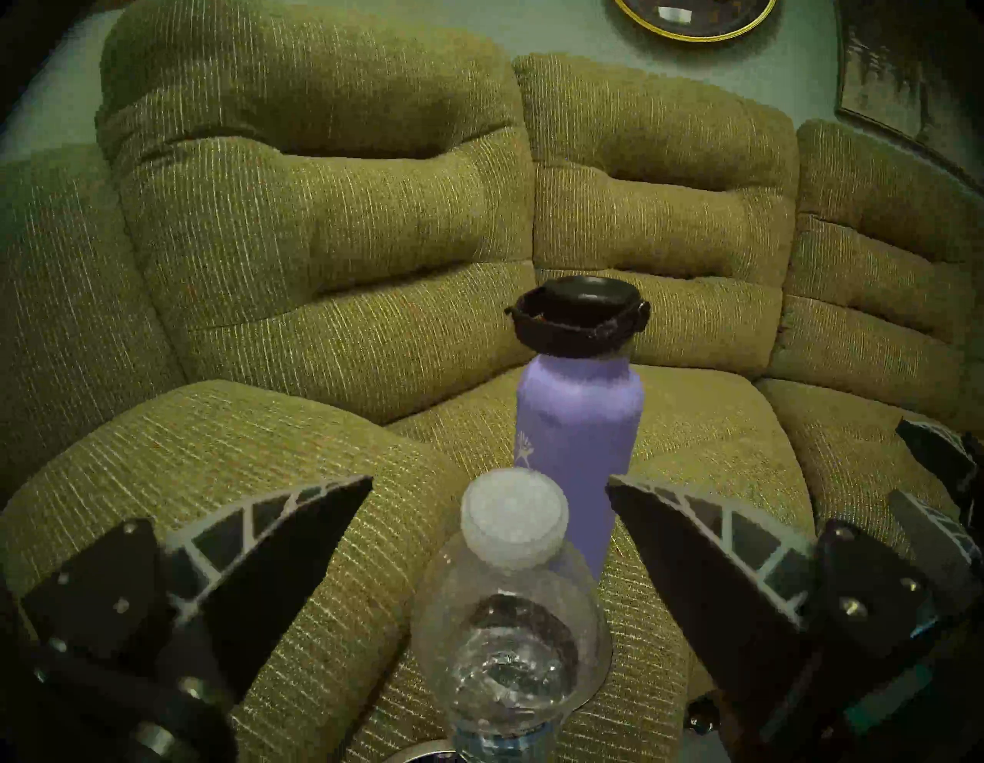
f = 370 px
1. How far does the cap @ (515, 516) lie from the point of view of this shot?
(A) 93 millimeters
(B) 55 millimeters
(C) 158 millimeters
A
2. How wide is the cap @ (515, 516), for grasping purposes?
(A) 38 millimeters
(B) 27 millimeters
B
